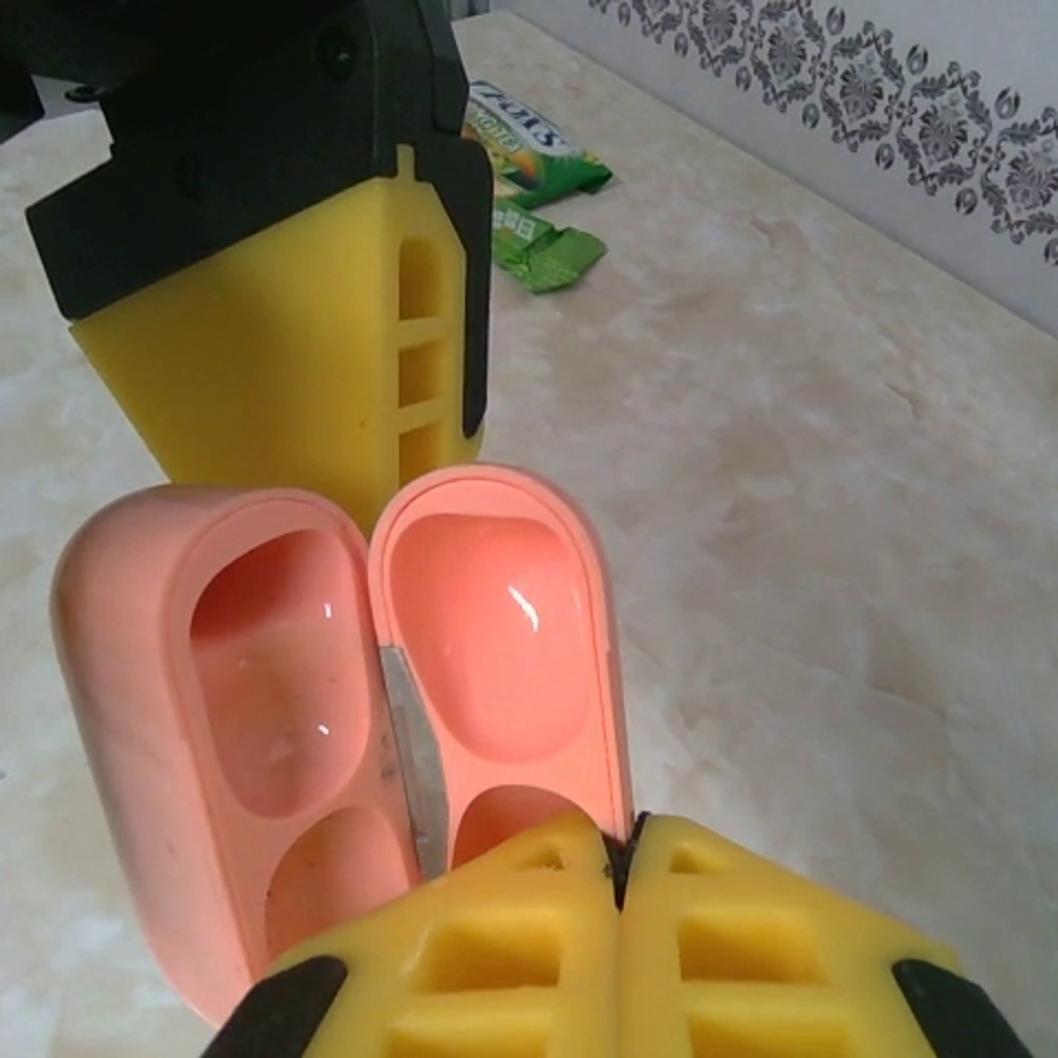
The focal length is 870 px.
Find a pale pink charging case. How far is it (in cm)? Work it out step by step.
Pixel: (225, 618)
Edge pixels: (97, 784), (612, 622)
Size in pixels = sqrt((612 - 97)^2 + (784 - 622)^2) = 540 px
True size ≈ 5.1 cm
Distance from the camera = focal length * true size / size in pixels = 870 * 5.1 / 540 = 8.2 cm
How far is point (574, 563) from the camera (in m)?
0.075
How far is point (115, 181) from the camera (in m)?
0.111
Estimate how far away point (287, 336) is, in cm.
10.5
